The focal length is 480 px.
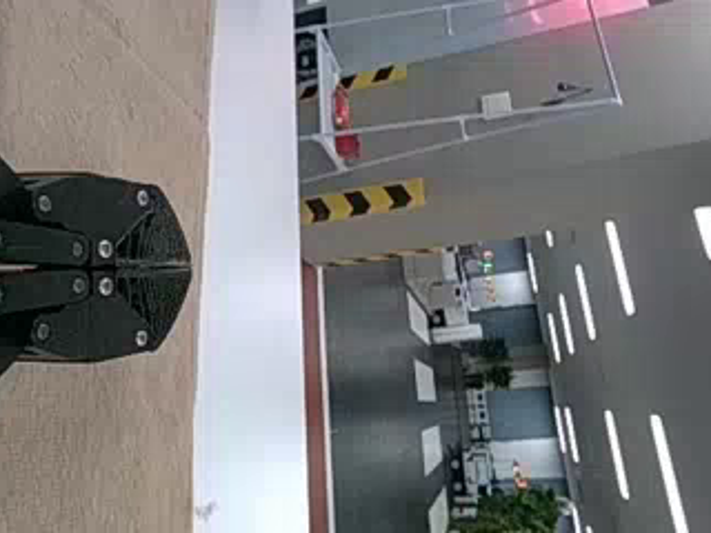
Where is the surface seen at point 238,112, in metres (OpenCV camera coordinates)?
(-0.099, -0.131, 0.407)

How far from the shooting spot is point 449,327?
9.017m

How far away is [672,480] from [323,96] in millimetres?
5441

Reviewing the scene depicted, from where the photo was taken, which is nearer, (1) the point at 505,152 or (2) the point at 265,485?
(2) the point at 265,485

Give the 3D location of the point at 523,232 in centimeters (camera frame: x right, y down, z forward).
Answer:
(91.3, -18.8, 263.4)

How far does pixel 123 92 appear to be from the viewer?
0.764 ft

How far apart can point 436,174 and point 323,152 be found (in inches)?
20.90

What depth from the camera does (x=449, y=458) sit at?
856.7cm

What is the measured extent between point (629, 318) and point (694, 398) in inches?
65.52

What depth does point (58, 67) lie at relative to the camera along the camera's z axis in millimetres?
197

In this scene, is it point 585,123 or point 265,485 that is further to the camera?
point 585,123

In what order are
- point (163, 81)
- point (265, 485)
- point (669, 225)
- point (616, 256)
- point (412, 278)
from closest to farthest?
point (163, 81) → point (265, 485) → point (669, 225) → point (616, 256) → point (412, 278)

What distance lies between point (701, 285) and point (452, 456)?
6051mm

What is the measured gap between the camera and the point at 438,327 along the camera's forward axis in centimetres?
906.3

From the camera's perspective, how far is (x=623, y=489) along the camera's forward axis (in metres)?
7.162

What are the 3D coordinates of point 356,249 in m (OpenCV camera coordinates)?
(0.005, -0.094, 2.718)

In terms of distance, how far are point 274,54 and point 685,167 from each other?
83.53 inches

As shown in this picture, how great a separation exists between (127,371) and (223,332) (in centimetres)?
11.1

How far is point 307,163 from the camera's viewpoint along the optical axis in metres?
2.236

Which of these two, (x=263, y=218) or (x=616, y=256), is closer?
(x=263, y=218)

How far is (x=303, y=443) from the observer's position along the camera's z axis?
0.439 metres

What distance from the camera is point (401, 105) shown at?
2.250 metres

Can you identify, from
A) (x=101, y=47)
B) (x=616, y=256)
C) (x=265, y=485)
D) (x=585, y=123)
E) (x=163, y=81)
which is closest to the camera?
(x=101, y=47)
